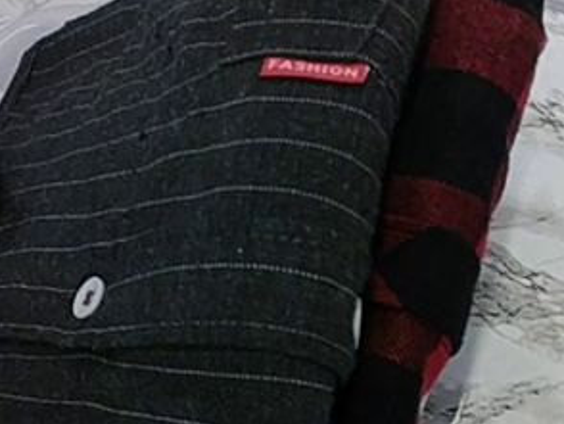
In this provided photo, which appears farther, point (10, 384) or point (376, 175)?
point (10, 384)

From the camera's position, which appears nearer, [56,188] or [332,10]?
[332,10]

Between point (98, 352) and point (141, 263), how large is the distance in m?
0.02

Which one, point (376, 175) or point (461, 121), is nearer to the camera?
point (376, 175)

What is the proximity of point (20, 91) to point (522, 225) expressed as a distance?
257mm

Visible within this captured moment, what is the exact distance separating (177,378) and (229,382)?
1.3 cm

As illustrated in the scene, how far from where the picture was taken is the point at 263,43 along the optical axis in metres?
0.16

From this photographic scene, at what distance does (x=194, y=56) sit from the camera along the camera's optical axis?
171 millimetres

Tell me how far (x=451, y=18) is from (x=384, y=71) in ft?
0.17

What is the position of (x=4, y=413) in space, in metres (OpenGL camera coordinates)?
(-0.079, -0.054, -0.169)

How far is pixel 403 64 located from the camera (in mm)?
162

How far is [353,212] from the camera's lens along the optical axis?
14.0 cm

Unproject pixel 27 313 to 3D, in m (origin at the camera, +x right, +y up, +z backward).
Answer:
(-0.071, -0.026, -0.173)

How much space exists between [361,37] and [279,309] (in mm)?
70

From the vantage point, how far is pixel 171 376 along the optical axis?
0.14 meters

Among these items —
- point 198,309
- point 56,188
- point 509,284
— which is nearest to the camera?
point 198,309

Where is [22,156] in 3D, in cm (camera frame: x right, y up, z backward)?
(-9.5, 2.2, -23.1)

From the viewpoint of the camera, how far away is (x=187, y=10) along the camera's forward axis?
0.19 m

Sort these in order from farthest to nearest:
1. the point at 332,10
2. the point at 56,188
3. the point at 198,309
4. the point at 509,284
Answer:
the point at 509,284 > the point at 56,188 > the point at 332,10 > the point at 198,309

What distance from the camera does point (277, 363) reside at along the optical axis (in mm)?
126

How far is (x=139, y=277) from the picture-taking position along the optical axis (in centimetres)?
14.8

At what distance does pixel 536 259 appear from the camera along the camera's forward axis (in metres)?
0.32

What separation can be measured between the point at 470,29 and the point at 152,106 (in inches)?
3.75
